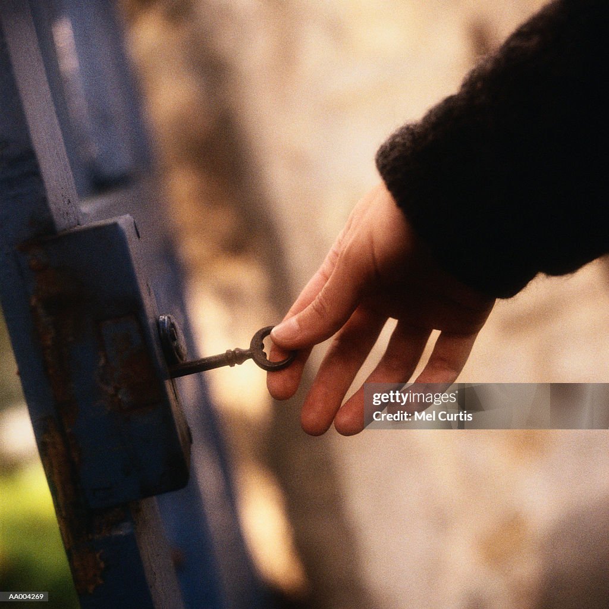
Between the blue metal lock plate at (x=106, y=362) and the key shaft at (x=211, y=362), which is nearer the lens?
The blue metal lock plate.
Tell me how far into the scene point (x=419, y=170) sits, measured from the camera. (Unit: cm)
35.2 cm.
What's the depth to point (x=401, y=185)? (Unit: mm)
358 mm.
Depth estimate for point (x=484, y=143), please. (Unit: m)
0.334 m.
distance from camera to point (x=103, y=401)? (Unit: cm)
29.8 cm.
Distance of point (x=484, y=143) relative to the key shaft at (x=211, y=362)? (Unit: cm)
21.9 cm.
